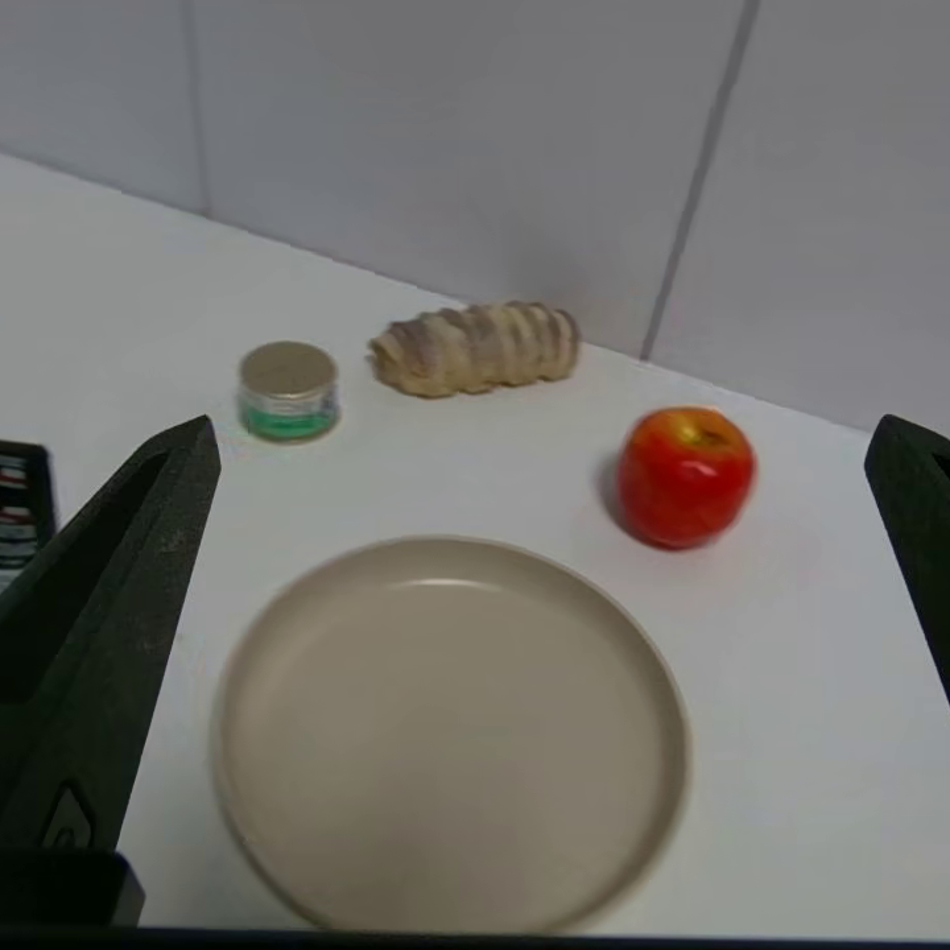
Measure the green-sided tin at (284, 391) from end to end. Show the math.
True span ≈ 6.0 cm
Edges: (239, 391), (335, 391)
Span in pixels = 335 - 239 = 96 px
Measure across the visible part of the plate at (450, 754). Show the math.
True span ≈ 21.2 cm
Edges: (217, 734), (686, 734)
Span in pixels = 686 - 217 = 469 px
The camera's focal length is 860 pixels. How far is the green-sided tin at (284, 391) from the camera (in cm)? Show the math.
Depth = focal length · true span / span in pixels = 860 · 6.0 / 96 = 53.8 cm
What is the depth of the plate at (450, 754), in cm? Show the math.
Depth = focal length · true span / span in pixels = 860 · 21.2 / 469 = 38.9 cm
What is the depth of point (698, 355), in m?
0.663
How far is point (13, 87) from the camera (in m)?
0.770
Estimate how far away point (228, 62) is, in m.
0.667
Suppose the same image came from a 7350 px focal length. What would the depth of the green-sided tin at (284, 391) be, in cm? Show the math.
Depth = focal length · true span / span in pixels = 7350 · 6.0 / 96 = 459.4 cm
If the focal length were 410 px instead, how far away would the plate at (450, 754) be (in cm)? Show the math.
Depth = focal length · true span / span in pixels = 410 · 21.2 / 469 = 18.5 cm
